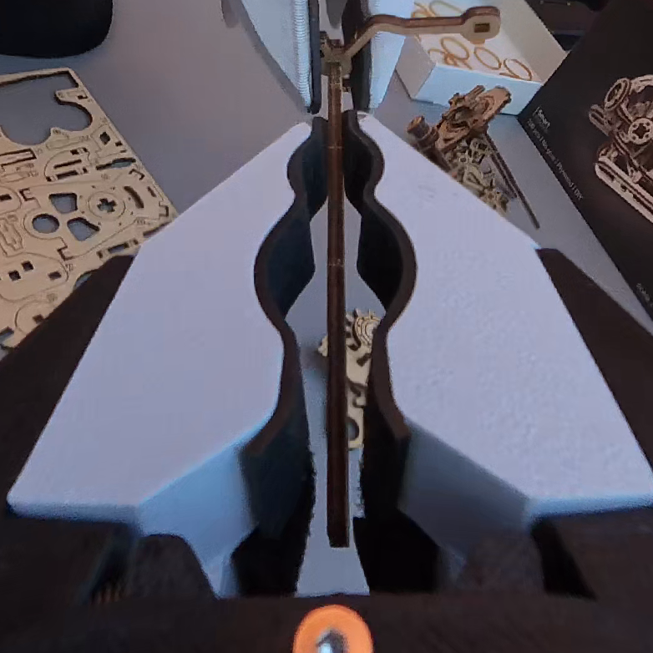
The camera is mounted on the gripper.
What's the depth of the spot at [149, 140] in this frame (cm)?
approx. 32 centimeters
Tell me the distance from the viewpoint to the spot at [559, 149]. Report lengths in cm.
approx. 46 centimeters
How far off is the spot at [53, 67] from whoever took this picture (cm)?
approx. 32 centimeters
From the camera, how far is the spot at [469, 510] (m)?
approx. 0.07 meters
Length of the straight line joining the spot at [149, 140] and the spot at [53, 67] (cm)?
approx. 6 centimeters
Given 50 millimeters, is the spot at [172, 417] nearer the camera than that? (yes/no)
no
